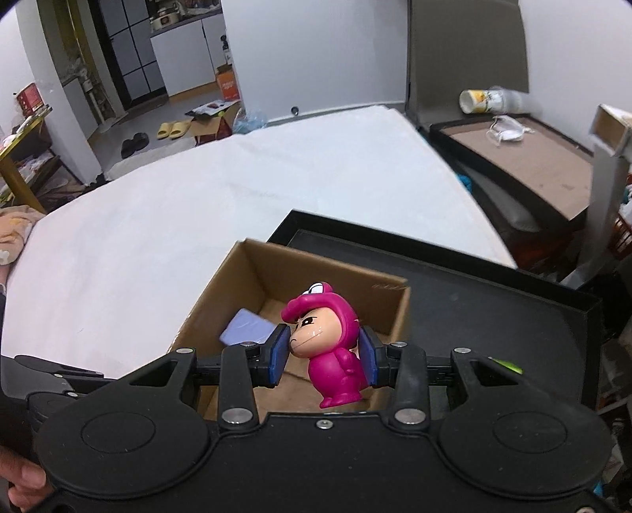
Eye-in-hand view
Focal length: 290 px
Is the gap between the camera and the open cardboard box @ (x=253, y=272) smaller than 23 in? Yes
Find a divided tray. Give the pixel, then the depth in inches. I can't tell, because I don't see any divided tray.
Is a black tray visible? Yes
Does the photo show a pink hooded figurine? Yes
